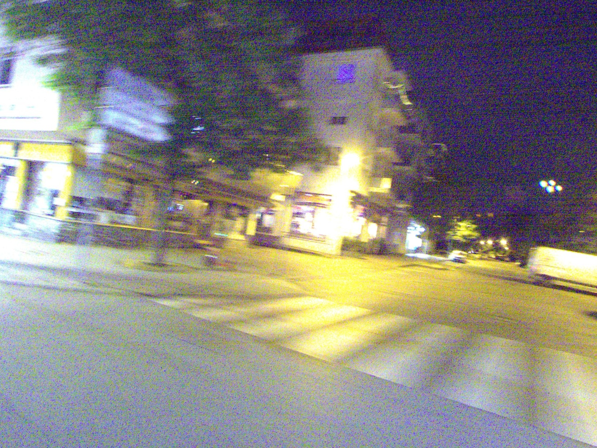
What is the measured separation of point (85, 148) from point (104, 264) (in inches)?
155

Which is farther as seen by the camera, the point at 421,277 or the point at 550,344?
the point at 421,277

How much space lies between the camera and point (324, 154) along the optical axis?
11965 millimetres

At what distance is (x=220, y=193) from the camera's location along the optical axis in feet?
52.3

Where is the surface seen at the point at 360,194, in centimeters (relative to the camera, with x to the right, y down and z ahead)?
(448, -206, 2653)

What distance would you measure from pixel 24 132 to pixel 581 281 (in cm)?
2992

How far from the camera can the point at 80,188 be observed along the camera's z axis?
1256cm

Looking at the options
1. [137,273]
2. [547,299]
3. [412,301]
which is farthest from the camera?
[547,299]

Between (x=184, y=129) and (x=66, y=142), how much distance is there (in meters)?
5.85

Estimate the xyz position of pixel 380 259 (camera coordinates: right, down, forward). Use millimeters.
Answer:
(6139, 2546, 27357)

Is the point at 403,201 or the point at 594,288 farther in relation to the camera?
the point at 403,201

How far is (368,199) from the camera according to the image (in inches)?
1179

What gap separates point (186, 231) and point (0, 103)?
7.70 m

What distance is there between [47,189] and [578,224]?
101 ft

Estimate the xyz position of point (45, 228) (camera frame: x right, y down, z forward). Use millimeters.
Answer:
(-8306, 157, 12420)

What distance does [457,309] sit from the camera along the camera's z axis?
32.9 ft

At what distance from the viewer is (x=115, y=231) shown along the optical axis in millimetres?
13751

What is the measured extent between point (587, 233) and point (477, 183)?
26.7 feet

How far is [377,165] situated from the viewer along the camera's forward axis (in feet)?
101

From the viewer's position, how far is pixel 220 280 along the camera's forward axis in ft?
31.4

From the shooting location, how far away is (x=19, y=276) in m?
6.88

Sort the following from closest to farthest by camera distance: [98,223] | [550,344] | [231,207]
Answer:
[550,344], [98,223], [231,207]

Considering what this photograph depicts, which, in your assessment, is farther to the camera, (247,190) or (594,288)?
(594,288)
